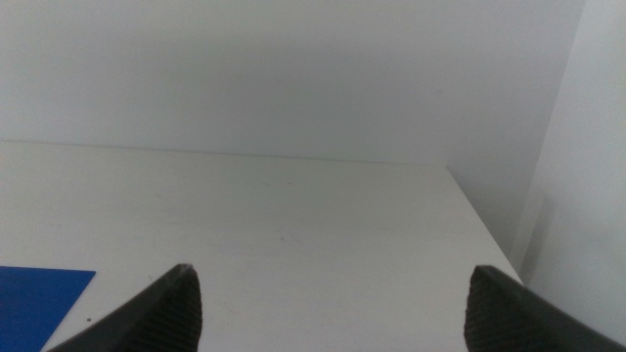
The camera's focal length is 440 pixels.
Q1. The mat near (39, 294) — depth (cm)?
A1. About 36.4 centimetres

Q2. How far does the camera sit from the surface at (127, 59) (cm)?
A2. About 61.6 centimetres

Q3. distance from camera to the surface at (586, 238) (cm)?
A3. About 54.8 centimetres

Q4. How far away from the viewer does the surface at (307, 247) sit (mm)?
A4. About 451 millimetres

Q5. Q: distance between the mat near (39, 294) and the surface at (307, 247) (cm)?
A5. About 23.8 centimetres

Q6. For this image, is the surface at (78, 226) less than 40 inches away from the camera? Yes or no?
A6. Yes

